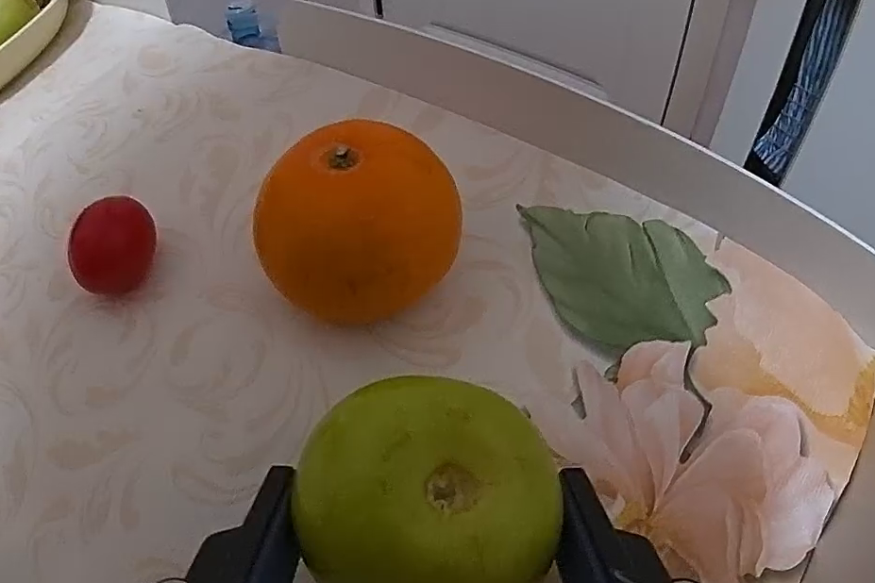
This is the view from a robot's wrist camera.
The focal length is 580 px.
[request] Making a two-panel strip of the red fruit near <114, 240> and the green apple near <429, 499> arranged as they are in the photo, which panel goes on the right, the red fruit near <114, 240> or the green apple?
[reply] The green apple.
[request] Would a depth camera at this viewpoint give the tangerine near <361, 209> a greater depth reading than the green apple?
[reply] Yes.
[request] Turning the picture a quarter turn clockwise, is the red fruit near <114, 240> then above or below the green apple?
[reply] Above.
